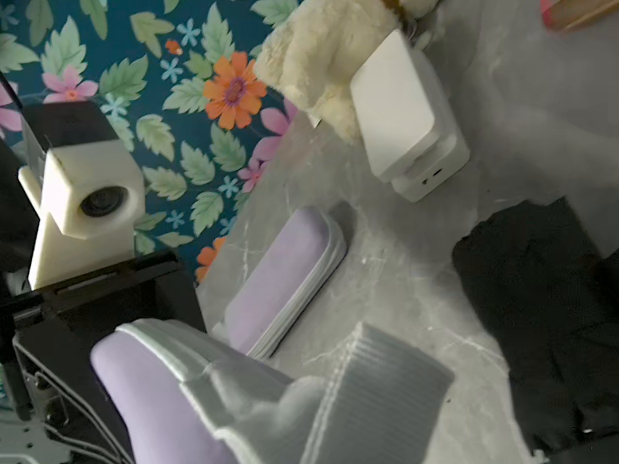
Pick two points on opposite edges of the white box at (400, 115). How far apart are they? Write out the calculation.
Physical span ≈ 14.6 cm
Opposite edges: (373, 52), (433, 190)
Span in the image = √((433 - 373)² + (190 - 52)²) = 150 px
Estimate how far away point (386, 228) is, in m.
0.42
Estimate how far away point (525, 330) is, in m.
0.24
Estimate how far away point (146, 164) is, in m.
0.65
